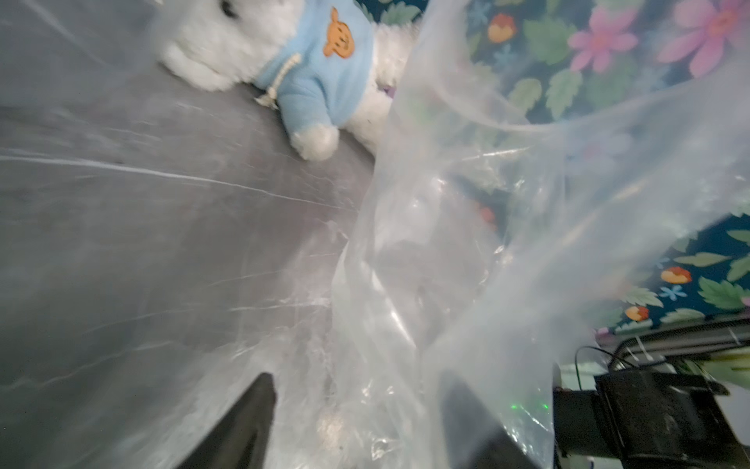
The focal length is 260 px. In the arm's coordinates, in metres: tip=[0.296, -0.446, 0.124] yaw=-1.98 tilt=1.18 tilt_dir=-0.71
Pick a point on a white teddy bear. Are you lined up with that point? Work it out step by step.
White teddy bear: pixel (308, 49)
Where the gripper would land if lowered vertically: (263, 405)
Error right in the image ≈ -0.040 m (as if seen from straight overhead; perspective puts the point's pixel right of the landing spot)
Error up in the image ≈ 0.253 m
Image right, in the arm's axes = (cos(yaw), sin(yaw)) = (cos(-1.98), sin(-1.98)) = (-0.398, -0.917)
Image up, in the arm's axes = (-sin(yaw), cos(yaw)) = (0.917, -0.398)
Move = error right × image right + error up × image up = -0.040 × (-0.398, -0.917) + 0.253 × (0.917, -0.398) = (0.248, -0.064) m
Target = tip + move = (0.296, -0.446) + (0.248, -0.064) = (0.544, -0.510) m
Length of the move = √(0.248² + (-0.064)²) = 0.256 m
Lined up (within 0.02 m)? 0.256 ≥ 0.02, so no
